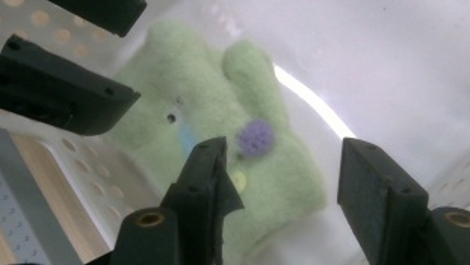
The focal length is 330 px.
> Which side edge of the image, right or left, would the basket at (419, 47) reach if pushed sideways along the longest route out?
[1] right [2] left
2
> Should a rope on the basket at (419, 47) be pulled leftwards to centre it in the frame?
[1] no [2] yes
2
